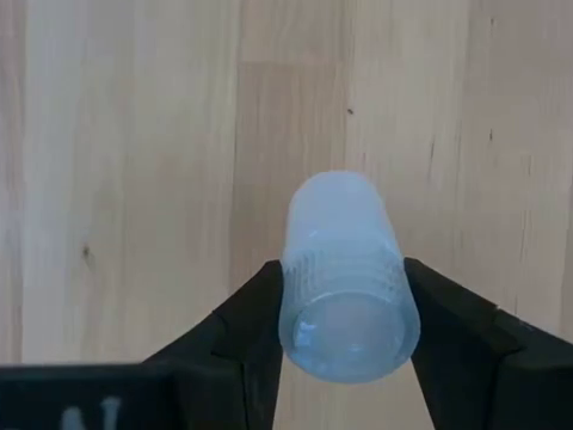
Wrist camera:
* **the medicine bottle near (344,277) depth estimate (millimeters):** 87
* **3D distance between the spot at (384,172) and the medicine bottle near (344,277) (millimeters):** 86
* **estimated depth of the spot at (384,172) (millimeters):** 162
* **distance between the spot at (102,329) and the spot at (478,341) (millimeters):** 171
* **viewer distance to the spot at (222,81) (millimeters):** 168
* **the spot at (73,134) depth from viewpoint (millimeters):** 179
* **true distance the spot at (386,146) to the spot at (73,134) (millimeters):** 139
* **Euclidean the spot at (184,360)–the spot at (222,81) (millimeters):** 136
